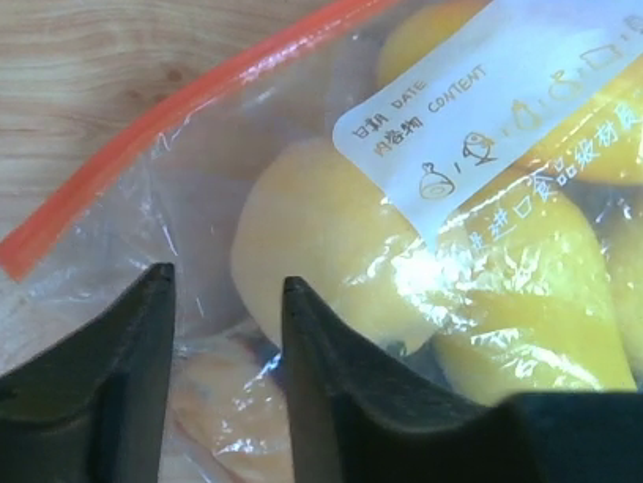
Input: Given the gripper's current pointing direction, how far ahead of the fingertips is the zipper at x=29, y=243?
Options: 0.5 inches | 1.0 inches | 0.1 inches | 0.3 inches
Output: 1.0 inches
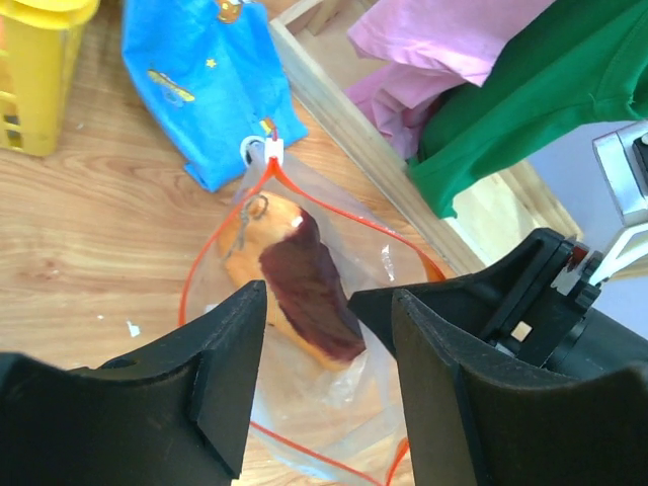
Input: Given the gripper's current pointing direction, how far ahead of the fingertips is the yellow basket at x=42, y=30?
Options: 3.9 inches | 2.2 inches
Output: 3.9 inches
